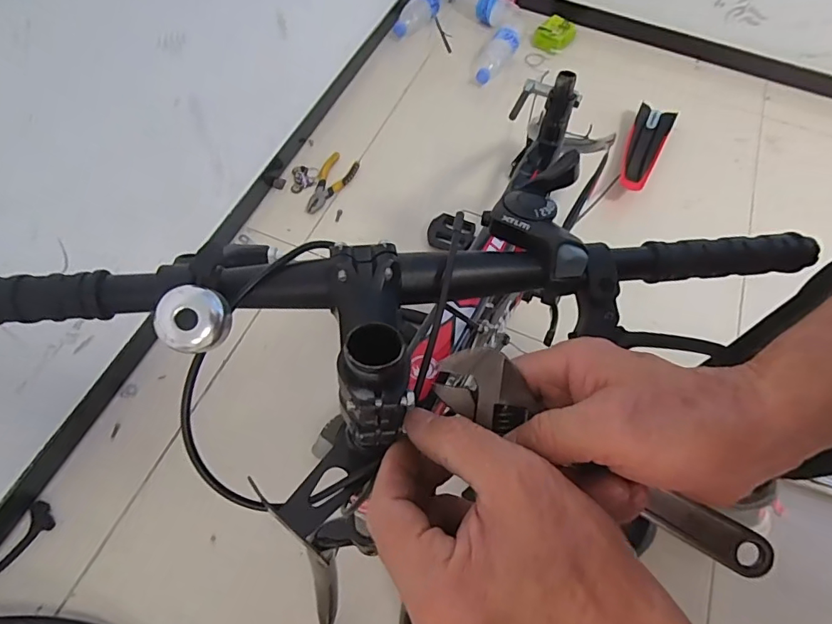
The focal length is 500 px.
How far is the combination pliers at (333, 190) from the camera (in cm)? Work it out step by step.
Opposite edges: (353, 162), (314, 213)
True size across the line of sight ~ 12.9 cm
Apparent size = sqrt((353 - 314)**2 + (213 - 162)**2) = 64 px
Distance = focal length * true size / apparent size = 500 * 12.9 / 64 = 100.8 cm
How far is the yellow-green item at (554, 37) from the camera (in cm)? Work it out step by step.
Opposite edges: (537, 26), (572, 42)
True size across the line of sight ~ 9.7 cm
Apparent size = sqrt((572 - 537)**2 + (42 - 26)**2) = 38 px
Distance = focal length * true size / apparent size = 500 * 9.7 / 38 = 127.6 cm
